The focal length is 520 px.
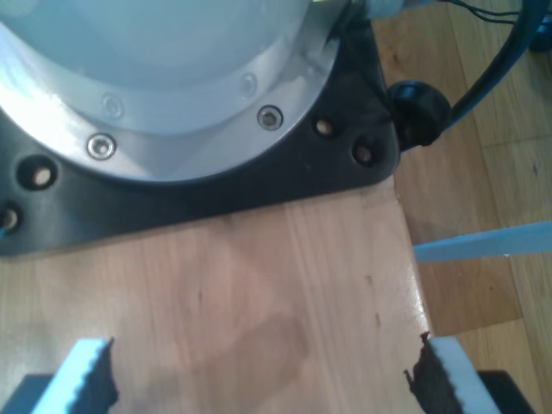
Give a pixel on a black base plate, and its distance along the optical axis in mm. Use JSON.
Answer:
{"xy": [216, 198], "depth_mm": 167}

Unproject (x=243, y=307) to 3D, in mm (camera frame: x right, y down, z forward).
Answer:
(-12, 33, 181)

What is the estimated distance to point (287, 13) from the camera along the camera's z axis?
9.2 centimetres

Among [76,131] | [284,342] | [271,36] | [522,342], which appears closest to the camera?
[271,36]

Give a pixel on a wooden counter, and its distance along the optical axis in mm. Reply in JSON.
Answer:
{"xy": [259, 293], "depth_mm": 182}

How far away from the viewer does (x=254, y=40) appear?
0.10 metres

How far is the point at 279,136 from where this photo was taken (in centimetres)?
16.9

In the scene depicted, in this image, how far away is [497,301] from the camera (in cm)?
104.8

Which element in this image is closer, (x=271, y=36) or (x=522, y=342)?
(x=271, y=36)

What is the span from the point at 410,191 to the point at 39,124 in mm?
989

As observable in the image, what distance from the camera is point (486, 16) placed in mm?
1167

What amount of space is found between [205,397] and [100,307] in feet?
0.15

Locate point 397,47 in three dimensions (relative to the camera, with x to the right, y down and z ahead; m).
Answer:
(0.255, -0.347, 1.126)

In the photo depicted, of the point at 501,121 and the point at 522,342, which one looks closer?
the point at 522,342

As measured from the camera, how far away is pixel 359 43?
0.17 meters

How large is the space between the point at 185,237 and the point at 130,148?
0.04 meters

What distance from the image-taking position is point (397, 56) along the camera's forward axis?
112.4cm

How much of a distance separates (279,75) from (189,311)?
9.0cm

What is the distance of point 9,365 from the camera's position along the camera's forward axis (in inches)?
6.65
